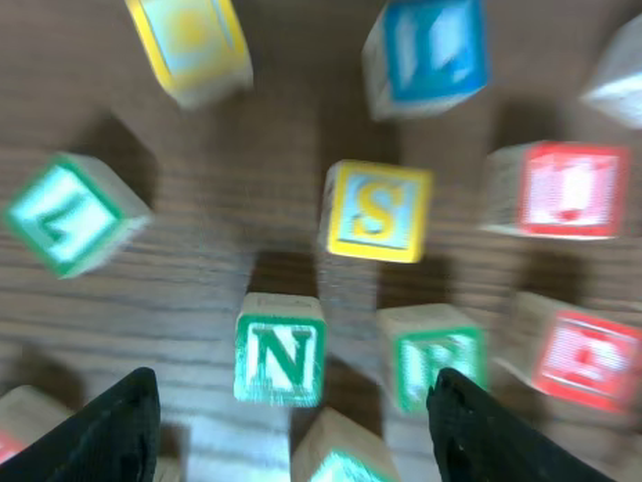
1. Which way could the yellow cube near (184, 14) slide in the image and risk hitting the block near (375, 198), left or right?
Right
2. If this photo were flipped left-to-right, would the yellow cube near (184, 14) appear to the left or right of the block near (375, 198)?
Right
